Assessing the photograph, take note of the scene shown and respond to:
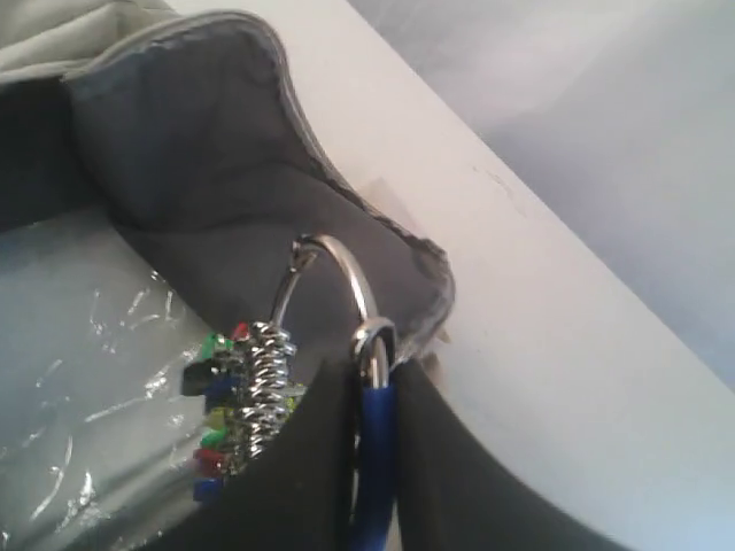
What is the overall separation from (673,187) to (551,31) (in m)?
0.208

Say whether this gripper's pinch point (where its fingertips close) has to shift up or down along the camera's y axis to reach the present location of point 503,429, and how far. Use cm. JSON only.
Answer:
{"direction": "down", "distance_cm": 13.6}

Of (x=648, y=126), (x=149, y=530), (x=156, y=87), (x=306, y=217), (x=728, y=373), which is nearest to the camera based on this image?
(x=149, y=530)

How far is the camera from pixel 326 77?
62.8cm

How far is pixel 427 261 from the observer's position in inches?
18.42

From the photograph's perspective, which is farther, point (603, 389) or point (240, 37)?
point (603, 389)

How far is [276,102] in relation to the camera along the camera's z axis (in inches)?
17.88

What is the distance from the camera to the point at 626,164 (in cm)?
62.2

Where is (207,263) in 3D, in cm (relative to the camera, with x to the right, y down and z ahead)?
(-10.7, 0.8, 38.4)

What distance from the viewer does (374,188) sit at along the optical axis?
59.2cm

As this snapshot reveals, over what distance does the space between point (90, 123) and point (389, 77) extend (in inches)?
15.37

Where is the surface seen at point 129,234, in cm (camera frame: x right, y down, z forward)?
(-16.2, -1.1, 38.9)

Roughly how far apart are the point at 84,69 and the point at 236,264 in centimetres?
14.7

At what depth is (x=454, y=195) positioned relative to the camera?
627mm

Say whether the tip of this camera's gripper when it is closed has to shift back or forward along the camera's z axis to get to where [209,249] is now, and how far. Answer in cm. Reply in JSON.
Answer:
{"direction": "forward", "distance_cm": 27.1}

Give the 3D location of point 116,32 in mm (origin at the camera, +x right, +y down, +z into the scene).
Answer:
(-181, -158, 414)

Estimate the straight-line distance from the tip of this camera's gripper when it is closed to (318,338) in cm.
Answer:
27.5

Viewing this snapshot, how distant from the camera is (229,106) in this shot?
0.418m

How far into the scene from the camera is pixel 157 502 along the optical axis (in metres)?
0.357

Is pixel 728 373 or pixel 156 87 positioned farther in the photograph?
pixel 728 373

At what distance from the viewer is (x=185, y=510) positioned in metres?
0.067

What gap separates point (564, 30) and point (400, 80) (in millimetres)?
184

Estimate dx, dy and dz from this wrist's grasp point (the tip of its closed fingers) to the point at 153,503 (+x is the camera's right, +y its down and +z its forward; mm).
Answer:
(-134, 124, 236)

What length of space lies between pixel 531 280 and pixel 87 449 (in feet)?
1.477

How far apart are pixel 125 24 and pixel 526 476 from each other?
43.5cm

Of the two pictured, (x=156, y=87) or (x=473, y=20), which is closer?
(x=156, y=87)

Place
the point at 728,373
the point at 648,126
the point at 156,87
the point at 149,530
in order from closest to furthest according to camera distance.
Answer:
the point at 149,530, the point at 156,87, the point at 648,126, the point at 728,373
